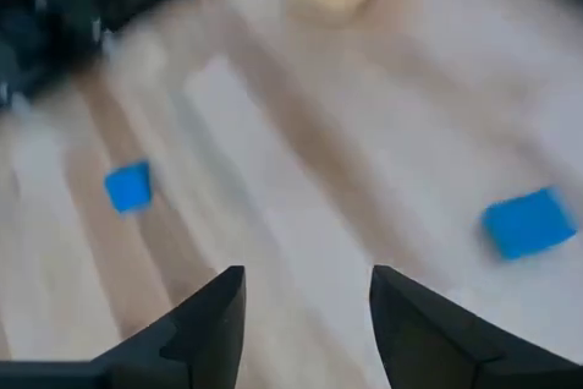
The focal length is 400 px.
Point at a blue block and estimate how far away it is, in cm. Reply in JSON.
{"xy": [528, 224], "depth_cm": 22.0}
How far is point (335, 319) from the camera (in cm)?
24.7
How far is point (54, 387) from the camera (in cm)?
3.5
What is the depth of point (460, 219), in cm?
25.0
